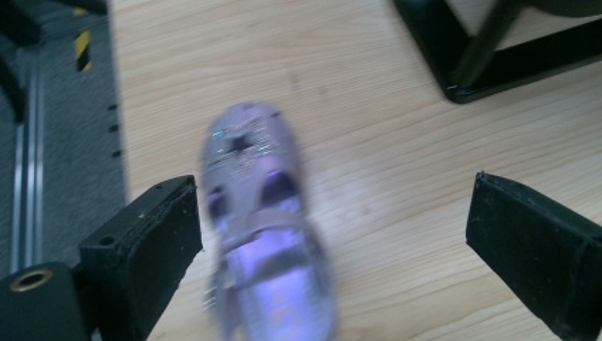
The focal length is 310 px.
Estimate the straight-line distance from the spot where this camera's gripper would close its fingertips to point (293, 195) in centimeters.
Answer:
7.1

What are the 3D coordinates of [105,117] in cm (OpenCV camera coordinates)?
(-70.5, -19.3, 110.5)

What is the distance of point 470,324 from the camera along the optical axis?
18.4cm

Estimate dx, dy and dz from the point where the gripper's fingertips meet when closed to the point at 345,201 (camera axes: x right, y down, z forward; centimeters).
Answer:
(2.2, 1.4, 10.4)

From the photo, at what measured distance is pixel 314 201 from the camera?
21.9 centimetres

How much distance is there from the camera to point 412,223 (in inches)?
8.16

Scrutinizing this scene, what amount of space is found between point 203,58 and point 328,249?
197 millimetres

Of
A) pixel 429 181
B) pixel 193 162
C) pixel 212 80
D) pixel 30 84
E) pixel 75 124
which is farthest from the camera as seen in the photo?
pixel 30 84

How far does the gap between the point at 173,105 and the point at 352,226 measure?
0.580ft

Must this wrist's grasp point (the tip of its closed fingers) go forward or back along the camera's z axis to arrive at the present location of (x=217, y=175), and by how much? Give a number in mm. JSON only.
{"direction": "forward", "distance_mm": 69}

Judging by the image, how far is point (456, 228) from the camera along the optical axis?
0.20m

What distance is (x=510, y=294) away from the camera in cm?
18.7

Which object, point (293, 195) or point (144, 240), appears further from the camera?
point (293, 195)

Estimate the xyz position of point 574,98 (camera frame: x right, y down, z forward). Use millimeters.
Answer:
(203, -54, 227)

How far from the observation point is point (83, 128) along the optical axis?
3.609ft

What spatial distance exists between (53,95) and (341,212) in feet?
4.61

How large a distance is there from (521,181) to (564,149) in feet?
0.13

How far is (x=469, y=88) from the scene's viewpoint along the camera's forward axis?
0.23 meters

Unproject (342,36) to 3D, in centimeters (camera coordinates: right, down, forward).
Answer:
(3.6, -11.7, 26.8)

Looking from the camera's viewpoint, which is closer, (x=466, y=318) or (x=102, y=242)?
(x=102, y=242)

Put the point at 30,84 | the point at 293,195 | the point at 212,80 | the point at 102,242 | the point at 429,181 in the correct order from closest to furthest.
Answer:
1. the point at 102,242
2. the point at 293,195
3. the point at 429,181
4. the point at 212,80
5. the point at 30,84

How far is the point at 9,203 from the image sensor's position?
103.4 centimetres

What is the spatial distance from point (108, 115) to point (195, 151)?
1.07 m

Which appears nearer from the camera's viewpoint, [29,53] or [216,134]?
[216,134]

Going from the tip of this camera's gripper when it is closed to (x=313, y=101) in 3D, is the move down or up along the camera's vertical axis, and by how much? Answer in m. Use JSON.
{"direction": "up", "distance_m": 0.063}

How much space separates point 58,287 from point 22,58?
170.5 centimetres

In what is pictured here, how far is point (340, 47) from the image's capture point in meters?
0.26
